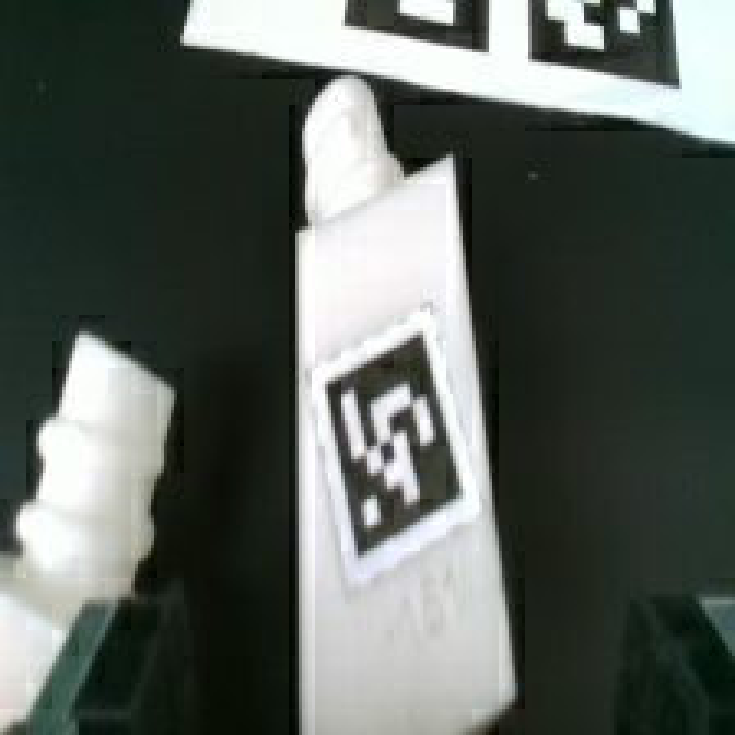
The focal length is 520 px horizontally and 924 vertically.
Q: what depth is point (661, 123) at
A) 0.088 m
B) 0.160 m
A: B
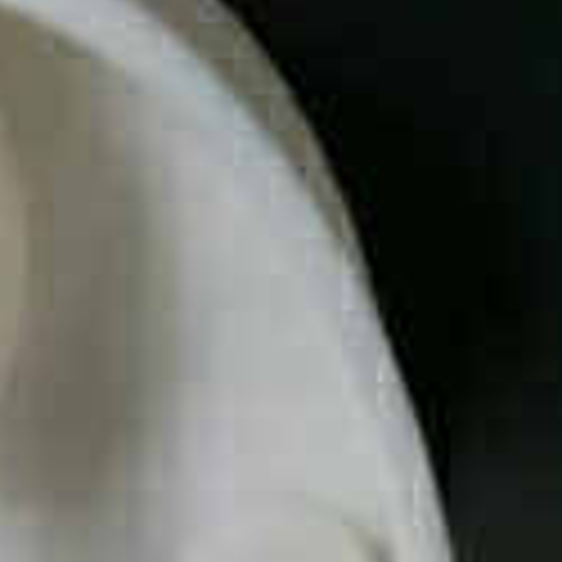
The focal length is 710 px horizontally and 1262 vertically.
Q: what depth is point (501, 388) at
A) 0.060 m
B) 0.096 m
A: B
